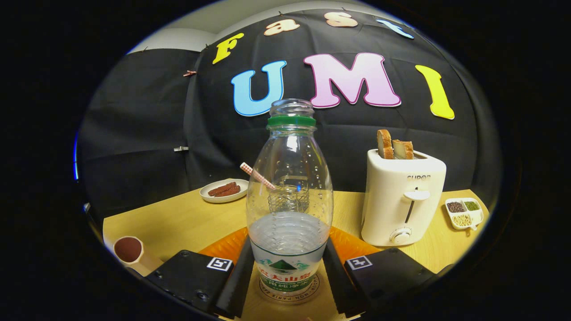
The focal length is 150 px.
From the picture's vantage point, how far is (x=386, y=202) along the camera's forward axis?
0.149 metres

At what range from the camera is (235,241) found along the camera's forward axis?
10.1 centimetres

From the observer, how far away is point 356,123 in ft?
1.429

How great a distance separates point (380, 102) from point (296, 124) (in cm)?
47.2

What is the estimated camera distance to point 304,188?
8.6 cm

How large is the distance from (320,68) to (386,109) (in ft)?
0.997

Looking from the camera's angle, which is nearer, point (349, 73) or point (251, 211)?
point (251, 211)

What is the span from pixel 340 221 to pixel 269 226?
0.241m

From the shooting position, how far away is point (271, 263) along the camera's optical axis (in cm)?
8.6

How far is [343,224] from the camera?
0.261 metres

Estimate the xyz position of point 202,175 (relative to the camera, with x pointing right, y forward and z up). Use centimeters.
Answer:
(-60.5, 89.0, -7.5)

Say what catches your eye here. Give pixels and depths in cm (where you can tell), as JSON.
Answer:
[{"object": "toaster", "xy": [402, 196], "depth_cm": 13.5}, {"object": "round coaster", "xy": [287, 298]}, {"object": "glass cup", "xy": [288, 198]}, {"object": "worktop", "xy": [188, 218], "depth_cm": 31.7}]

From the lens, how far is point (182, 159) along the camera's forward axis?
32.79 inches

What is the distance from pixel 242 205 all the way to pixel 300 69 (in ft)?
2.031

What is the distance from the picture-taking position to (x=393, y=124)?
37.8 cm

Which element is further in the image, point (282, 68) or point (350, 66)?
point (282, 68)

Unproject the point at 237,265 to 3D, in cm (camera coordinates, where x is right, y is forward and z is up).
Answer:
(-3.3, 6.9, -7.4)

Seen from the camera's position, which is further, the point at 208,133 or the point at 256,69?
the point at 208,133
